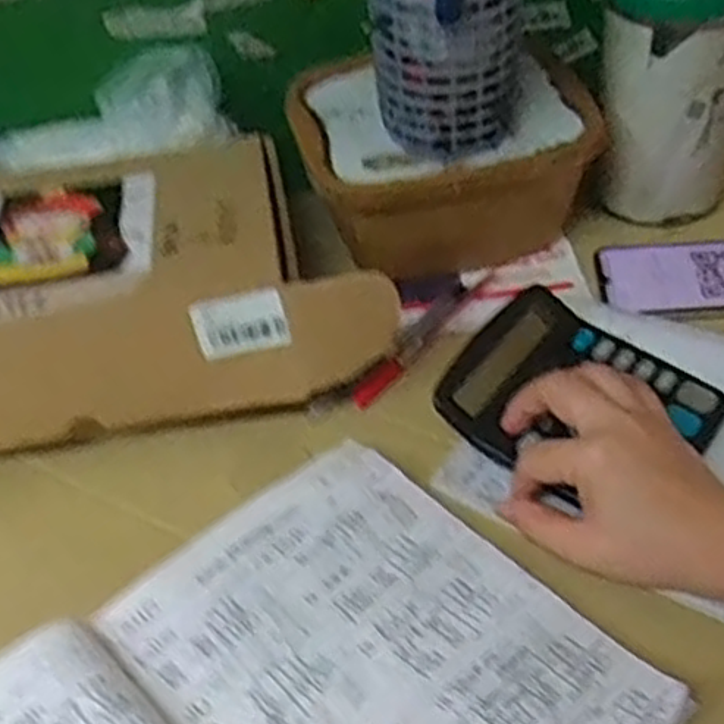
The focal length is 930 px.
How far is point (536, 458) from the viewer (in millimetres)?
480

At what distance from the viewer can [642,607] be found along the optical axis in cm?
45.2

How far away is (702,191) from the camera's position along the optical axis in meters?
0.673

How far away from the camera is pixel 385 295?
1.809ft

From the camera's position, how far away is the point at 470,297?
2.120ft

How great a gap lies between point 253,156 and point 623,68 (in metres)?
0.249

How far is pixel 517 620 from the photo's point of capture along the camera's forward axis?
0.449 metres

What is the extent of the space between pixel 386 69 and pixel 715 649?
0.387 m

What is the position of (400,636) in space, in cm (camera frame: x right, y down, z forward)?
(1.9, 13.8, 45.3)

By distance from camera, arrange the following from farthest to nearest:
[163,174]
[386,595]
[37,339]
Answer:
[163,174]
[37,339]
[386,595]

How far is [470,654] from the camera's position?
0.439 metres

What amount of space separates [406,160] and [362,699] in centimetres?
34.7

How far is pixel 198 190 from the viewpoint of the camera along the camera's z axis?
0.624 metres

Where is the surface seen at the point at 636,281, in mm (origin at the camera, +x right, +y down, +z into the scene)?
(189, -53, 638)

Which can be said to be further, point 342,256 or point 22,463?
point 342,256

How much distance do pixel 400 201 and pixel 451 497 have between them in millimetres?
191

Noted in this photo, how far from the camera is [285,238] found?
24.07 inches

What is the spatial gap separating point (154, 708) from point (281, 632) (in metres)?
0.069

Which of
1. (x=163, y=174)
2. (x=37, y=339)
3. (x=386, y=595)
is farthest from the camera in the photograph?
(x=163, y=174)

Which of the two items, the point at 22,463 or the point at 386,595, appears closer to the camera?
the point at 386,595

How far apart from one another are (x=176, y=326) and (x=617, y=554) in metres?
0.272

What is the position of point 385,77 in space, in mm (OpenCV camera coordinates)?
(17, -169, 604)
